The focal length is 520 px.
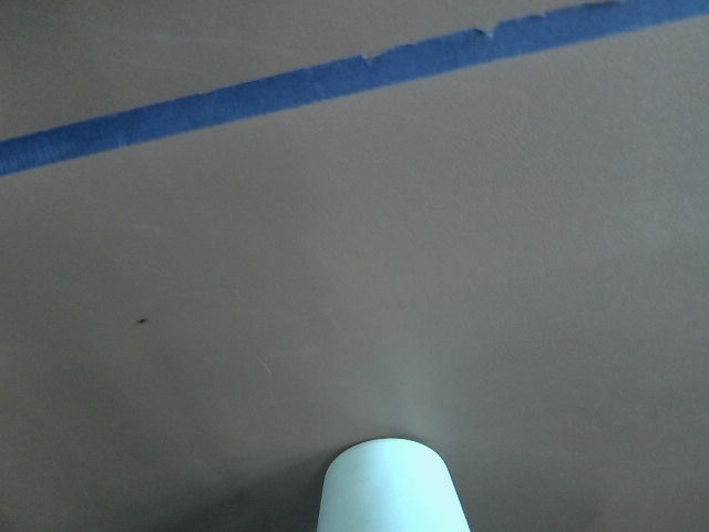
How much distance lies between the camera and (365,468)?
216 millimetres

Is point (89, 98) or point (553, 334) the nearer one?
point (89, 98)

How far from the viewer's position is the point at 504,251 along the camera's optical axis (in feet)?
0.577

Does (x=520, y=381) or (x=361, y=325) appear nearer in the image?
(x=361, y=325)

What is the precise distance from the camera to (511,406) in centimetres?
22.0

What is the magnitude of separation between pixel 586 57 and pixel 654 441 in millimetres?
185

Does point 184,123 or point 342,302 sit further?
point 342,302

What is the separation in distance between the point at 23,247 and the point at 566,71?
0.175 m

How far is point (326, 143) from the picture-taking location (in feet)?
0.499

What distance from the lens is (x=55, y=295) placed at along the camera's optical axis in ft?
0.583

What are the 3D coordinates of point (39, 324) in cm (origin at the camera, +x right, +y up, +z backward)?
(-11.3, -2.0, -18.4)

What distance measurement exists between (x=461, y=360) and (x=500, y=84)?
106mm

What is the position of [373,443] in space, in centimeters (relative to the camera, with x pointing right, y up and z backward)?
(0.8, -7.7, -22.6)

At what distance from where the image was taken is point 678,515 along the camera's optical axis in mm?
276

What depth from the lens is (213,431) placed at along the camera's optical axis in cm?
22.1

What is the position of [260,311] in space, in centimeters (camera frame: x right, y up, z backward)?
(-3.4, -1.5, -18.6)

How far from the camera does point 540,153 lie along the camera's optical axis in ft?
0.515

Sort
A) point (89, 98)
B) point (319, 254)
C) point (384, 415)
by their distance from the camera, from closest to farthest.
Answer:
point (89, 98) → point (319, 254) → point (384, 415)

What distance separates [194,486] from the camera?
0.793 feet

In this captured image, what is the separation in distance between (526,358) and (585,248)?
5.2 cm

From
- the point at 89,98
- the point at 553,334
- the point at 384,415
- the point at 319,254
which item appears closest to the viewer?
the point at 89,98

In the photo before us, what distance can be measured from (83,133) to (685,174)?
183 mm
